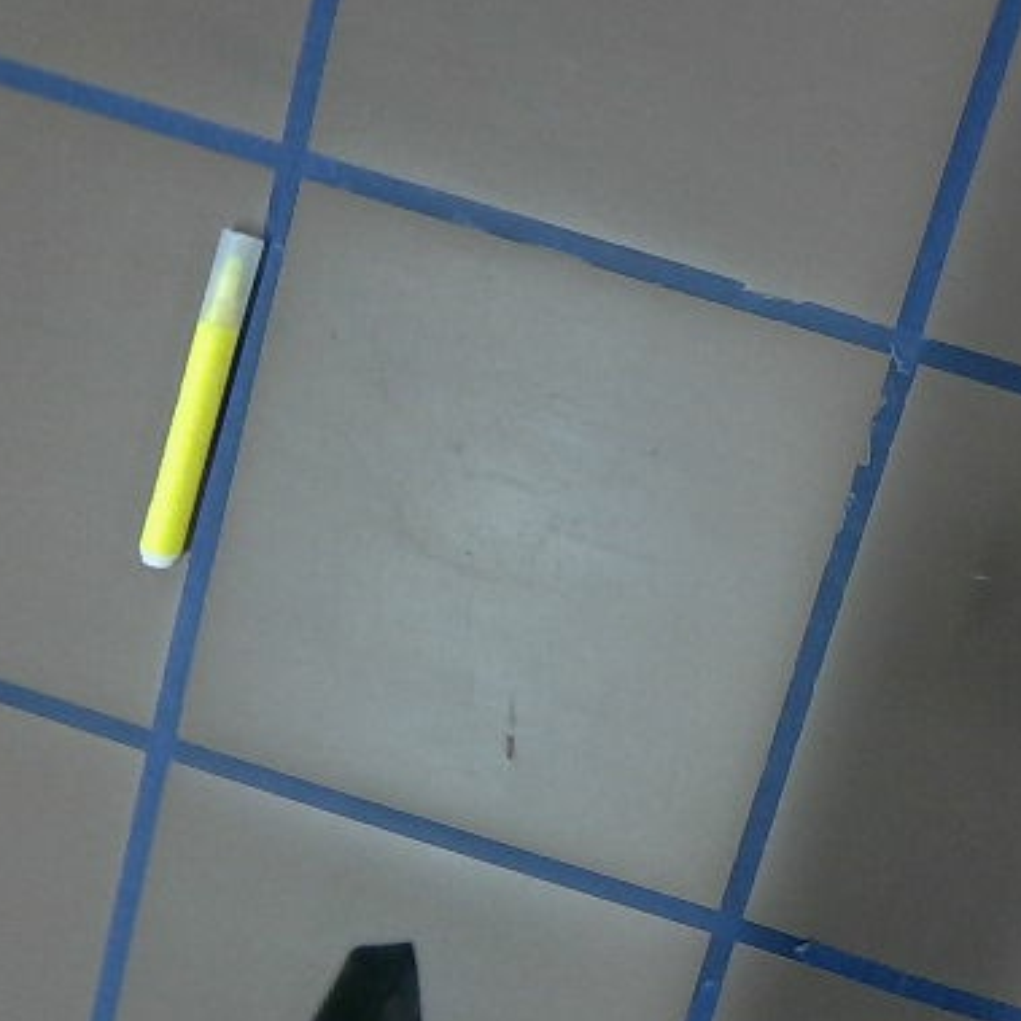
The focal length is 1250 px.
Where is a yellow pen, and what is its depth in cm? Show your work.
Location: (238, 254)
Edge pixels: (156, 568), (243, 234)
Size in pixels = √((243 - 156)² + (568 - 234)²) = 345 px
Actual size ≈ 13.4 cm
Distance = focal length · actual size / size in pixels = 1250 · 13.4 / 345 = 48.6 cm
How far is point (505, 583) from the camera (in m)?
0.488
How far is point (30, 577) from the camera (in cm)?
50.7
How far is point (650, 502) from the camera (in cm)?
47.7
